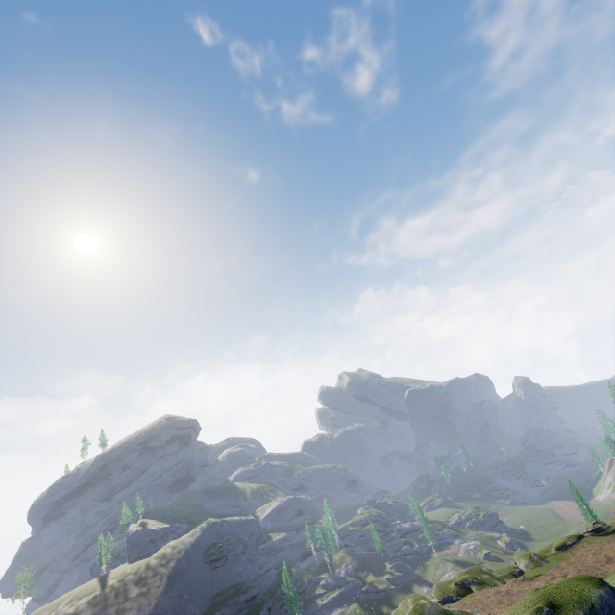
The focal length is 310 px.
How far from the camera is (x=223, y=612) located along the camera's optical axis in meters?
76.8

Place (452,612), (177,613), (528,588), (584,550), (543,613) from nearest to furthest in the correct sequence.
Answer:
(543,613) → (452,612) → (528,588) → (584,550) → (177,613)

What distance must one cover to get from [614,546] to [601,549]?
194cm

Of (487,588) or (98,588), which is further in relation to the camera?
(98,588)

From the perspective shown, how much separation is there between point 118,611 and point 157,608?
28.0 feet

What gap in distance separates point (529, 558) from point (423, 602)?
1287 inches

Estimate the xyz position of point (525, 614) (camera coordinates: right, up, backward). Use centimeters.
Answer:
(1820, -2568, -2572)

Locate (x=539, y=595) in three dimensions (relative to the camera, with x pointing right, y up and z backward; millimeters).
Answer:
(20211, -25066, -26781)

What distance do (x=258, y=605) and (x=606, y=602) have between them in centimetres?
8458

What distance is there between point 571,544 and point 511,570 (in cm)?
1219

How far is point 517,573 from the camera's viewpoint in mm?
49156

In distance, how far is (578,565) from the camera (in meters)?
46.9

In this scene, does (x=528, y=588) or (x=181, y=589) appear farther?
(x=181, y=589)

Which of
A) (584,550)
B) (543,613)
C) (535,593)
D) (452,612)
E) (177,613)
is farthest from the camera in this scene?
(177,613)

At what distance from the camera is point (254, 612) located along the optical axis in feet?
252

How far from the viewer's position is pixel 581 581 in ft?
86.1

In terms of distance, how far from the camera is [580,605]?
24.9 m

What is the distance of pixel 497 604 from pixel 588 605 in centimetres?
2265

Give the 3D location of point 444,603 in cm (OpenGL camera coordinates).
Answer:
(2039, -4414, -4578)

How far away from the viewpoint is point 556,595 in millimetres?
26266

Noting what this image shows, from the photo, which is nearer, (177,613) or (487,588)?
(487,588)

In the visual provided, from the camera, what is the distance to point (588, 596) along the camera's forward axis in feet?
82.4

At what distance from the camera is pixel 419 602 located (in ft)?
105
